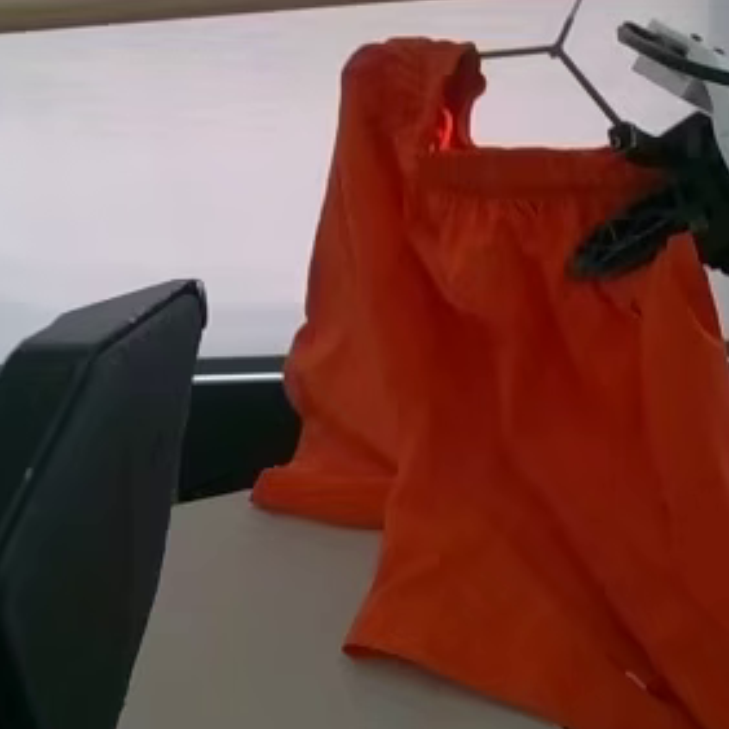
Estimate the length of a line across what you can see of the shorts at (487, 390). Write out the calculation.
Real size ≈ 37.6 cm
Endpoints: (430, 41), (541, 717)
Size in pixels = sqrt((541 - 430)^2 + (717 - 41)^2) = 685 px
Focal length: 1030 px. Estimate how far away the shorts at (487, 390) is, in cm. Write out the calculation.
Depth = focal length * real size / size in pixels = 1030 * 37.6 / 685 = 56.5 cm
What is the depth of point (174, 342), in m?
0.099
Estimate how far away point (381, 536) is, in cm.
55.7
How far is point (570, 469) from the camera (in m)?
0.527
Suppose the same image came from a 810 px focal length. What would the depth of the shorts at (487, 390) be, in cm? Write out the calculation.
Depth = focal length * real size / size in pixels = 810 * 37.6 / 685 = 44.5 cm
